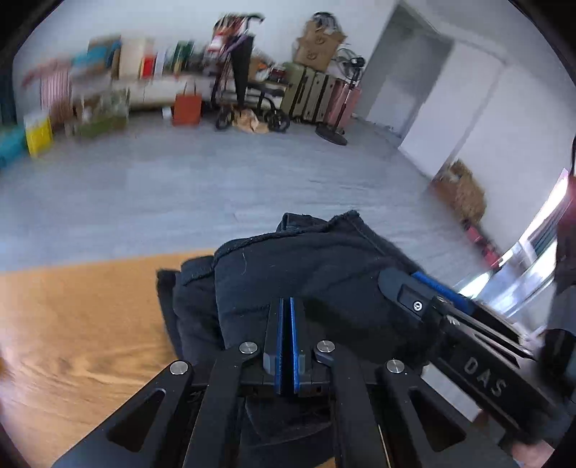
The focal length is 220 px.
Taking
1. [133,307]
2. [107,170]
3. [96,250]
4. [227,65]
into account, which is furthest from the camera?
[227,65]

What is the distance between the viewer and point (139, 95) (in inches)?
48.12

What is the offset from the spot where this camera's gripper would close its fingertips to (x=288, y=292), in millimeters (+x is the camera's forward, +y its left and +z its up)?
(9, -2, 5)

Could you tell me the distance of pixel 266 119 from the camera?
173.1 centimetres

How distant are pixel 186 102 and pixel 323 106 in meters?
1.510

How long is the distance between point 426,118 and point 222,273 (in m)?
3.626

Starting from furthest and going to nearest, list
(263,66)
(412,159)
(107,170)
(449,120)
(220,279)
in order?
(412,159)
(449,120)
(263,66)
(107,170)
(220,279)

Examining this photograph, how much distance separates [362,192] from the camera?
4.925 ft

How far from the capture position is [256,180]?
1.206 m

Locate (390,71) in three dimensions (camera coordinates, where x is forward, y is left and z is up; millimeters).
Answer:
(2586, -1785, 2939)

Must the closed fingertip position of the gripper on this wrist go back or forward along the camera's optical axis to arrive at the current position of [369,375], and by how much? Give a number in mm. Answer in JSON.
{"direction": "back", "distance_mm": 65}

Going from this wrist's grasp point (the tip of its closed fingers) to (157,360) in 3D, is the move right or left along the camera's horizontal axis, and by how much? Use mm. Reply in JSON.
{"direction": "left", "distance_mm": 159}

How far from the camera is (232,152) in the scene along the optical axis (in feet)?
4.397

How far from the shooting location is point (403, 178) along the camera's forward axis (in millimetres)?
2083

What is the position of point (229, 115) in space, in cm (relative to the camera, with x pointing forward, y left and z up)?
(152.1, 44.8, 104.0)

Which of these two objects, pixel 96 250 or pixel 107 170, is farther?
pixel 107 170

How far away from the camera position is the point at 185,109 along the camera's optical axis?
1.326m

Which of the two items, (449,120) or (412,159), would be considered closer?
(449,120)

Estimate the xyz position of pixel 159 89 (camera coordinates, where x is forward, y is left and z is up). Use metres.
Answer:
(1.270, 1.032, 1.284)

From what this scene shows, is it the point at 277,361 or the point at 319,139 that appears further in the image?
the point at 319,139

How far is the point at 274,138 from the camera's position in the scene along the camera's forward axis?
5.488 ft

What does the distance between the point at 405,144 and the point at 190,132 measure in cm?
303.6

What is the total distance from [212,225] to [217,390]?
35.86 inches

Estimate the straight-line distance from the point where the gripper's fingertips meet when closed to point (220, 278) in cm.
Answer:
5.1

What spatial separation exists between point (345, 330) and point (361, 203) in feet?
4.556

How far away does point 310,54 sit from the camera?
5.371ft

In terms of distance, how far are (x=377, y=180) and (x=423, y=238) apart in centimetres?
64.9
